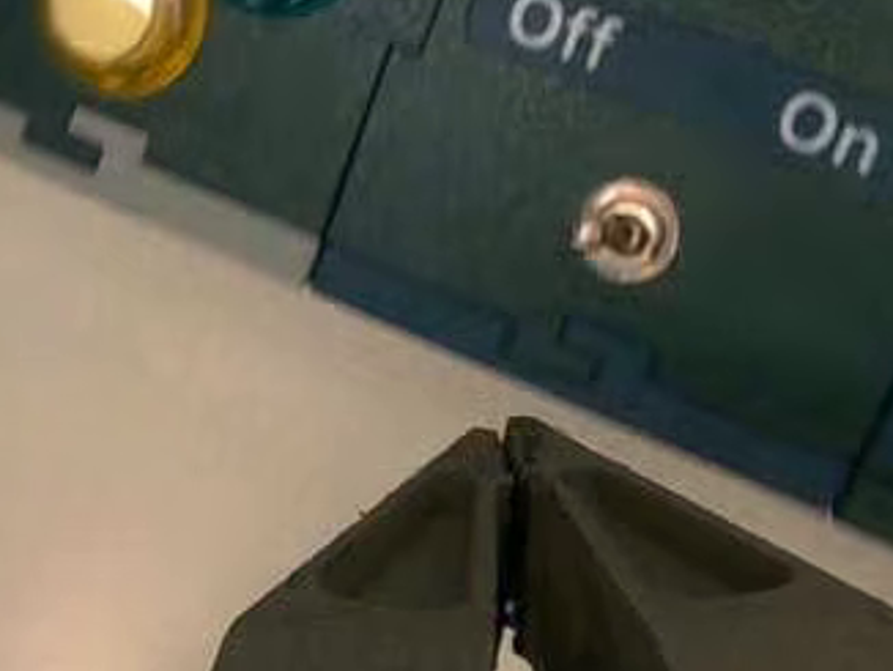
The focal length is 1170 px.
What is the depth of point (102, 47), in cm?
20.7
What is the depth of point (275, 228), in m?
0.214
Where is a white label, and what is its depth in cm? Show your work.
Location: (568, 34)
Opposite edges: (510, 10), (608, 45)
Span in pixels = √((608 − 510)² + (45 − 10)²) = 104 px
Actual span ≈ 1.7 cm
Depth = focal length × actual span ÷ span in pixels = 1170 × 1.7 ÷ 104 = 19.1 cm
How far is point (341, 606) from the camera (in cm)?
8.6
